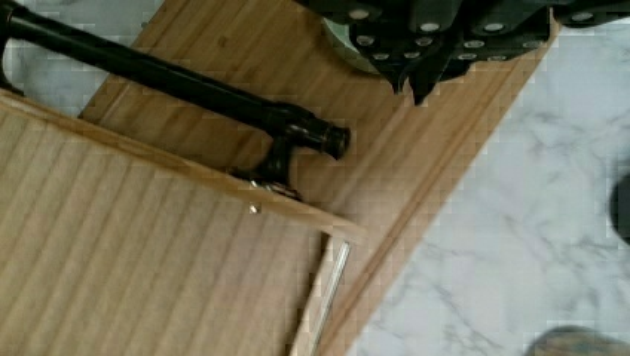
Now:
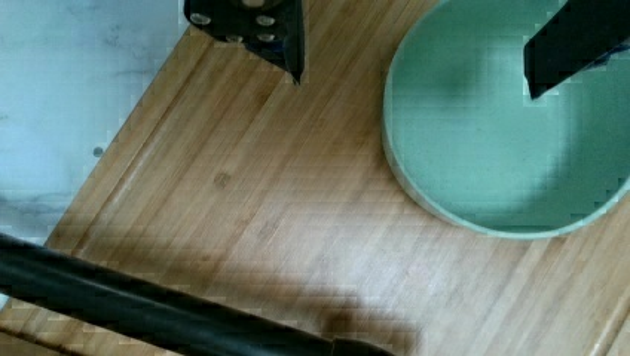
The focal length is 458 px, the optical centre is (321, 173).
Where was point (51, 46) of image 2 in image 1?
out of view
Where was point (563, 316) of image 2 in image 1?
[427, 135]
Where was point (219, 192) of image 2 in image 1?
[220, 49]
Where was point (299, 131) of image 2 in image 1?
[273, 14]
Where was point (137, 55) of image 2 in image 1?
out of view
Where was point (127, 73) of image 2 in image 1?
out of view
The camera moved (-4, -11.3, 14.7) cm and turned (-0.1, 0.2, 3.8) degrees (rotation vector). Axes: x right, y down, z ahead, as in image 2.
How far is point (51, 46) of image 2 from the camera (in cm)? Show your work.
In image 1: out of view, so can't triangulate
Depth ≈ 28.2 cm
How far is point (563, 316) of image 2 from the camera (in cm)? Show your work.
In image 1: (427, 135)
Lens distortion: small
With the camera's turn undone = (427, 135) rotated by (0.1, -0.2, -3.8) degrees = (423, 127)
Disparity in y = 127 − 316 = -189 px
Pixels from centre = 127 − 173 = -46 px
Depth = (focal length × move down − pixels from centre × move ahead) / disparity = (458 × (-11.3) − (-46) × 14.7) / (-189) = (-5175.4 − (-676.2)) / (-189) = -4499.2 / (-189) = 23.8 cm
